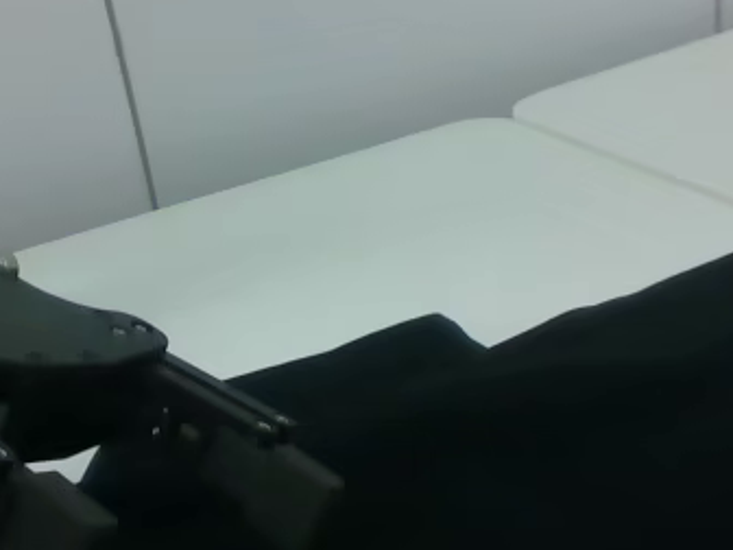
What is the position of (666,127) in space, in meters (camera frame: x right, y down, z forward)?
(0.163, -0.080, 0.748)

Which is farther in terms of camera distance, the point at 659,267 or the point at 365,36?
the point at 365,36

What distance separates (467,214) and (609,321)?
152 mm

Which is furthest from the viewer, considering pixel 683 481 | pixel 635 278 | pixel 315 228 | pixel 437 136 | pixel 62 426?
pixel 437 136

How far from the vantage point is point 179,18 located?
0.769 metres

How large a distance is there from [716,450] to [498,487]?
0.242 ft

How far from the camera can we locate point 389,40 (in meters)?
0.825

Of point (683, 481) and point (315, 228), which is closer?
point (683, 481)

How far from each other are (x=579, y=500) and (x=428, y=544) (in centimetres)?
5.2

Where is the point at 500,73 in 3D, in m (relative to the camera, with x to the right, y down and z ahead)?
(0.085, -0.128, 0.864)

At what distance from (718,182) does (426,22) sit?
0.240 m

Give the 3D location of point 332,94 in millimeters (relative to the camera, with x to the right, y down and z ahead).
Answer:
(-21, -111, 823)

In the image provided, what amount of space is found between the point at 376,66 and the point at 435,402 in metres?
0.384

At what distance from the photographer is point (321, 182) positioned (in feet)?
2.462

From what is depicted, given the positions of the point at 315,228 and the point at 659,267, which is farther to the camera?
the point at 315,228

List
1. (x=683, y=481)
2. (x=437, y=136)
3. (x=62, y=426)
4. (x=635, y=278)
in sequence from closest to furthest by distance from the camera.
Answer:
(x=62, y=426) < (x=683, y=481) < (x=635, y=278) < (x=437, y=136)

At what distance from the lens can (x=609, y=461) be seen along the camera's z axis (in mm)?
452

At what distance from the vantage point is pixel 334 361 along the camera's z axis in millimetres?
538

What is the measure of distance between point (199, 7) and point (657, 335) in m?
0.369

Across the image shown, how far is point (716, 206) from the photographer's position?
2.095 feet

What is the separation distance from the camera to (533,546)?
41.5 centimetres

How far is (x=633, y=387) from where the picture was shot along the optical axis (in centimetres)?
49.3

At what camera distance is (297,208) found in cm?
72.0
